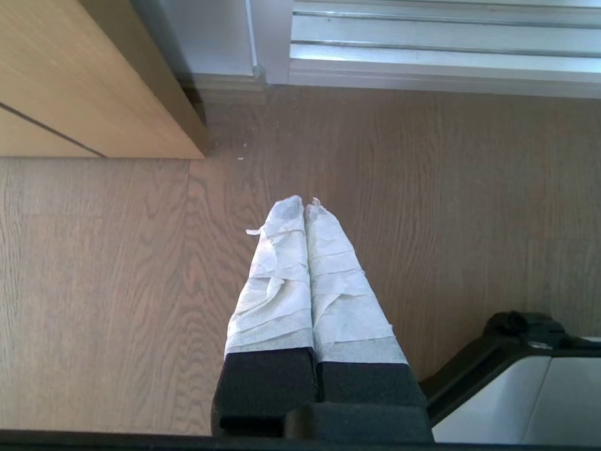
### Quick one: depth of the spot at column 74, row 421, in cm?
61.4 centimetres.

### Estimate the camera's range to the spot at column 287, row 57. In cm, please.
58.0 centimetres.

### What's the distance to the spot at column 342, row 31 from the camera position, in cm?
60.3 centimetres.

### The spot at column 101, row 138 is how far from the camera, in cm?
49.7 centimetres.

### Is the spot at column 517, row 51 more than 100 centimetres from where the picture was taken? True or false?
False.

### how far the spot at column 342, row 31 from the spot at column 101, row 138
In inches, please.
14.7 inches.

